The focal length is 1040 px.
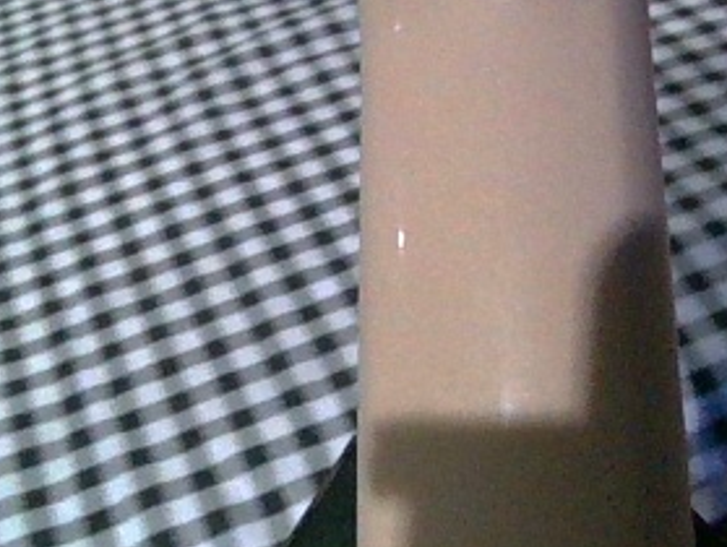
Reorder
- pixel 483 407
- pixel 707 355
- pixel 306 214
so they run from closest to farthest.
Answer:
pixel 483 407
pixel 707 355
pixel 306 214

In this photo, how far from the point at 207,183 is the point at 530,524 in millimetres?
473

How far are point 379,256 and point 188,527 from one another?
0.332 m

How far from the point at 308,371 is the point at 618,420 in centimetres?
36.3

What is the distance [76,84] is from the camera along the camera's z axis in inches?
24.44

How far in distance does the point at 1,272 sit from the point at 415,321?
470 millimetres

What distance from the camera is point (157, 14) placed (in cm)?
66.8

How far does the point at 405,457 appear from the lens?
0.233 ft

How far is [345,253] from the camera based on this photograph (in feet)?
1.555

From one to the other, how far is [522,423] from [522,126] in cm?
2.1

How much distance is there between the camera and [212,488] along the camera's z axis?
0.397 meters

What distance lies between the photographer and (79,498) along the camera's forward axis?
0.404 metres

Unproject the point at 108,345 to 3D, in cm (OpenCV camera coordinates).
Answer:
(-11.2, 3.1, 46.0)

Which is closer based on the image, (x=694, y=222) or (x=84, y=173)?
(x=694, y=222)

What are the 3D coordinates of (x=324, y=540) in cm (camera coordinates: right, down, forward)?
(-0.3, 2.1, 8.1)

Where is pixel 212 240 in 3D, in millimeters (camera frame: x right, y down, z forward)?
(-71, -16, 495)

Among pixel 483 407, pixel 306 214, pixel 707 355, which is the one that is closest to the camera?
pixel 483 407

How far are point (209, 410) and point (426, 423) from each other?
1.188ft

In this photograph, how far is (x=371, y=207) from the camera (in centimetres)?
7.8

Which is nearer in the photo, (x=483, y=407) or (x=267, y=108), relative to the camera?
(x=483, y=407)

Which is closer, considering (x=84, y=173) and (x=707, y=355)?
(x=707, y=355)

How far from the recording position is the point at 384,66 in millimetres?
80

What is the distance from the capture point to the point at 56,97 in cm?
61.5
